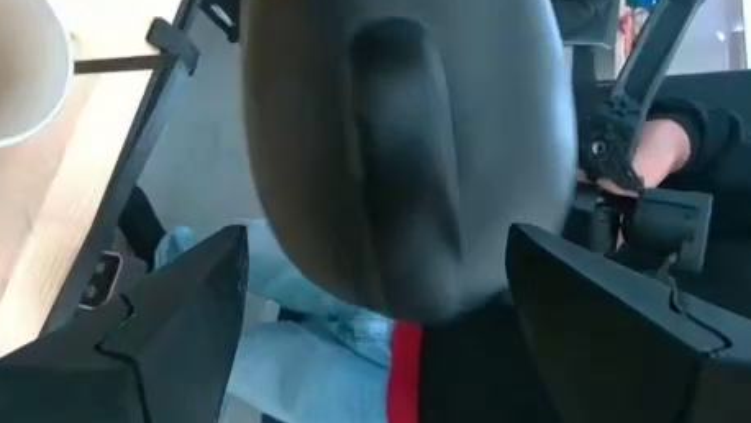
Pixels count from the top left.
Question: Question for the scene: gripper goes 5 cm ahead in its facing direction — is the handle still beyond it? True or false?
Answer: False.

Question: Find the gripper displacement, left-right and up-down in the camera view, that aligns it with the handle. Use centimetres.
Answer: right 0.7; up 1.3

